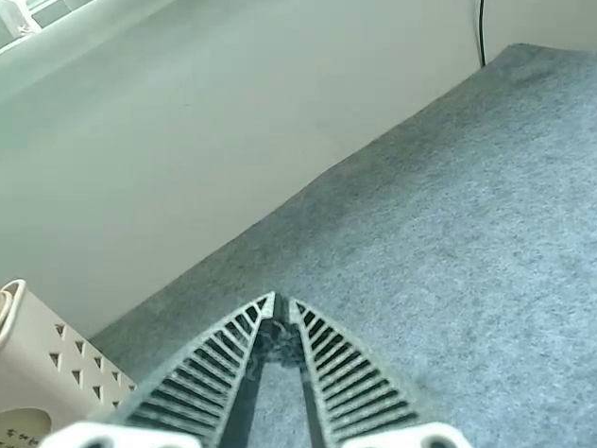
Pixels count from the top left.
Query: How far away from the viewer does the pale wall at <187, 139> sit, in centimetres? Format: JSON
Result: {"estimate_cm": 45.3}
Query: For the spot at <393, 327> and the spot at <491, 367>, how much farther from the camera is the first, in centimetres? Format: JSON
Result: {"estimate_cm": 5.7}
Query: Distance of the spot at <95, 222> relative to the pale wall at <187, 139>, in centimetres? Format: JSON
Result: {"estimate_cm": 12.9}
Query: Estimate depth: the spot at <418, 18>. Report lengths in centimetres. Format: JSON
Result: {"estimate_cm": 49.4}
